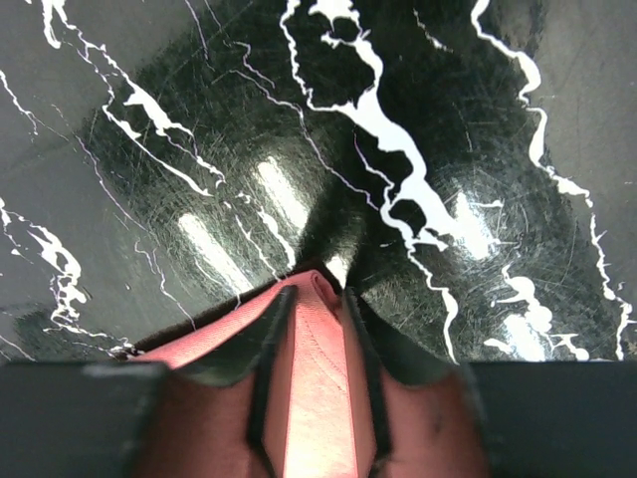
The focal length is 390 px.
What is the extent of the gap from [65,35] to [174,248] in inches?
3.07

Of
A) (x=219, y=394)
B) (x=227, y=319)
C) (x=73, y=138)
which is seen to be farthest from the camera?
(x=227, y=319)

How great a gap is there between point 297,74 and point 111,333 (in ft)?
0.525

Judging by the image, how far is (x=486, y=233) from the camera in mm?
126

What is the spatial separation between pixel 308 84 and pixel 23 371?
9.8 centimetres

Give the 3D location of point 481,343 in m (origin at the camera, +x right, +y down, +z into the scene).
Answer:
(0.063, 0.039, 0.153)

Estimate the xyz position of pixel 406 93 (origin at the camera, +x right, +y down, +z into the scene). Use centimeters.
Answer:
(2.3, -4.2, 10.8)

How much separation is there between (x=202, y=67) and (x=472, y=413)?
112mm

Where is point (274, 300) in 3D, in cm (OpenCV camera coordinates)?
(-1.7, 2.0, 14.0)

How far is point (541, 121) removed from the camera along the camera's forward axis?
4.14 inches

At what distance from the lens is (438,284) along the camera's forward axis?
0.463ft

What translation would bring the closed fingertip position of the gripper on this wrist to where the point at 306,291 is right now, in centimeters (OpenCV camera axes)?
(-0.5, -0.1, 0.1)

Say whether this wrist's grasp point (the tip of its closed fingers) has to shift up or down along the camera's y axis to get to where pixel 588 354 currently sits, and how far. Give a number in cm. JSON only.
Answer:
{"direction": "down", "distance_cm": 2.3}

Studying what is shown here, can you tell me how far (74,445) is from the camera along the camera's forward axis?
3.3 centimetres

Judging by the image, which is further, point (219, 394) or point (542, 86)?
point (542, 86)

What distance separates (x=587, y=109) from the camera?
0.333 ft

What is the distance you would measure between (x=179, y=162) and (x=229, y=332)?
0.066 meters

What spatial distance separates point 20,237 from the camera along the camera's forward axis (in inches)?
6.63

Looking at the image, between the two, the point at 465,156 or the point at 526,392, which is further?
the point at 465,156

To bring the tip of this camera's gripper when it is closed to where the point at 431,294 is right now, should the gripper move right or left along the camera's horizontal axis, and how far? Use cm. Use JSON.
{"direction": "right", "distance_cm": 4.2}

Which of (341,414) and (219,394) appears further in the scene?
(341,414)

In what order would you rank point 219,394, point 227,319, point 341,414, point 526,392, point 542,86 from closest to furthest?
point 526,392, point 219,394, point 542,86, point 227,319, point 341,414

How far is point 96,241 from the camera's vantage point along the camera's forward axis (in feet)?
0.530

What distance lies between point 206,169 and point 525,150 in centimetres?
10.0

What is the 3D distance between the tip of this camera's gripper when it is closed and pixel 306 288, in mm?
5

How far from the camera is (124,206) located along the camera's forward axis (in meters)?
0.148

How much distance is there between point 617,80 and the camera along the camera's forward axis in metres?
0.097
